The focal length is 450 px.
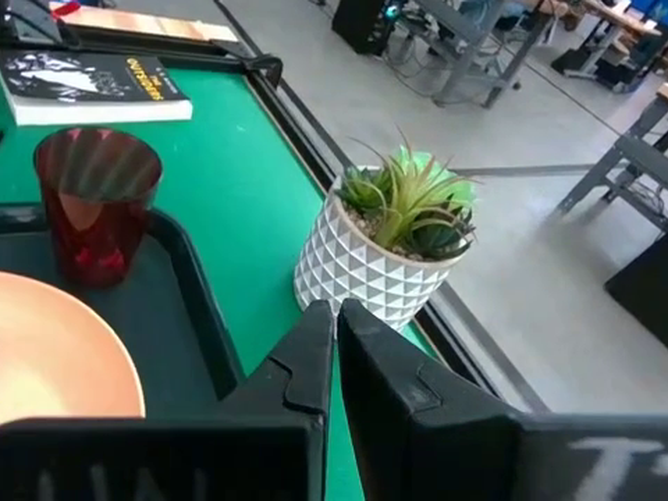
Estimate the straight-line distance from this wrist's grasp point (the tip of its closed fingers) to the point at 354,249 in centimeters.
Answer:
25.6

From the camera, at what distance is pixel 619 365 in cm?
196.0

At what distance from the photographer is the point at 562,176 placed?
3141mm

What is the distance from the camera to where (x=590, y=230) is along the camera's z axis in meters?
2.722

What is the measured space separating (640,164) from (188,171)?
2.447 m

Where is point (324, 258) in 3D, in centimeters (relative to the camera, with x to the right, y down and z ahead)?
(-0.8, 0.6, 39.0)

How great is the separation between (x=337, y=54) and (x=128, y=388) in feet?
11.157

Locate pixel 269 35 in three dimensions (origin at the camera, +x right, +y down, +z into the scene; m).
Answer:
(-0.457, -1.514, 3.159)

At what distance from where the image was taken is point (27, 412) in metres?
0.275

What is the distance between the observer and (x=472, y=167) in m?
2.773

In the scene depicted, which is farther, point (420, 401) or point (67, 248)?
point (67, 248)

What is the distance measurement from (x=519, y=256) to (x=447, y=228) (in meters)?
2.048

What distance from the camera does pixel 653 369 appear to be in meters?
2.030

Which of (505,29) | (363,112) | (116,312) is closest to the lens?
(116,312)

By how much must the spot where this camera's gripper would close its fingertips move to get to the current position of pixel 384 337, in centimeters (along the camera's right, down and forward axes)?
(0.6, -0.2, -2.6)

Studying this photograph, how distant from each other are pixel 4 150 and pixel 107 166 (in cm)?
18.4

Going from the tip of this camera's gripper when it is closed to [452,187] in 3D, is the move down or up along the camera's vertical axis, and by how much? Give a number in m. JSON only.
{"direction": "up", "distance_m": 0.072}

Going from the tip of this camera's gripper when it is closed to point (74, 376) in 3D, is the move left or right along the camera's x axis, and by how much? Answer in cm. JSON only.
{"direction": "left", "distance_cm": 17.9}

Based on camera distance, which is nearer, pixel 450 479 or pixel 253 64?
pixel 450 479

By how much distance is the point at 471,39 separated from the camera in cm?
323.0

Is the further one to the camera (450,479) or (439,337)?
(439,337)

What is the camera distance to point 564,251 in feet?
8.019

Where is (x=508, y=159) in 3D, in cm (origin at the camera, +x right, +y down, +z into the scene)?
(113.0, -59.4, 303.3)

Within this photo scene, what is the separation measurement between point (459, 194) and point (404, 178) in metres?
0.050

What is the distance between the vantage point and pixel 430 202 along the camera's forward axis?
37.3 centimetres

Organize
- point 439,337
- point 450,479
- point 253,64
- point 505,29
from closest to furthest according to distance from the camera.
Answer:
point 450,479 → point 439,337 → point 253,64 → point 505,29

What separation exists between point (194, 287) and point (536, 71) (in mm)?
5261
